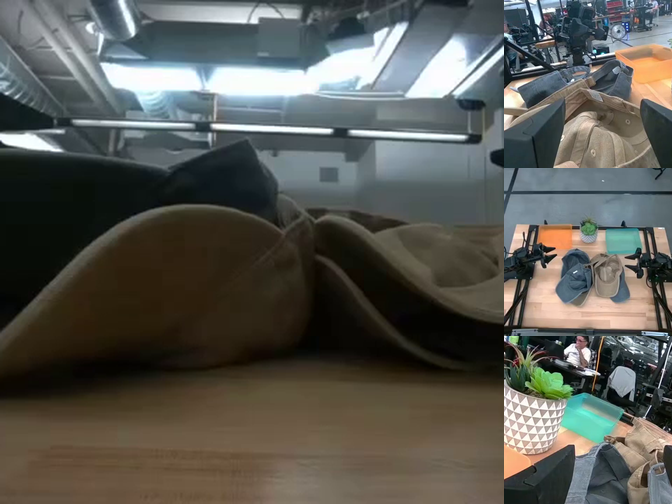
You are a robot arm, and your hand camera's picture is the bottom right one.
Is pixel column 523, row 337 or is the blue-grey cap at column 604, row 478 the farther one from the camera?
pixel column 523, row 337

By what amount is pixel column 524, row 351 deeper than pixel column 652, row 405 (m)? Leave out the unit.
1.80

Camera distance of pixel column 607, row 369 (m)? Leave out the unit.
3.85

